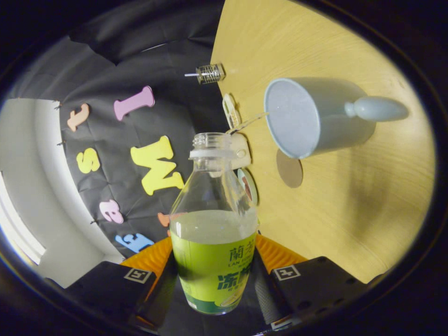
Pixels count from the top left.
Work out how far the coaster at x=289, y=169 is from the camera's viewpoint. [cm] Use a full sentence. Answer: Relative to the camera, the coaster at x=289, y=169 sits at a depth of 35.5 cm.
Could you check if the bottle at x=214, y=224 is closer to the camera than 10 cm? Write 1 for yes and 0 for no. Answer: 1
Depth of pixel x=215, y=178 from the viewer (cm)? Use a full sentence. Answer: The range from the camera to pixel x=215, y=178 is 9.7 cm.
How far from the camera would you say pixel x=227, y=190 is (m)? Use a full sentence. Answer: Pixel x=227, y=190 is at a depth of 0.095 m.
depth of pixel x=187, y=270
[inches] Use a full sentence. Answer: In camera coordinates, pixel x=187, y=270 has a depth of 3.3 in.
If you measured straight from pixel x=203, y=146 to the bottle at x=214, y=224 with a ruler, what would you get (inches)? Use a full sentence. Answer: The segment joining pixel x=203, y=146 and the bottle at x=214, y=224 has a length of 2.2 in.
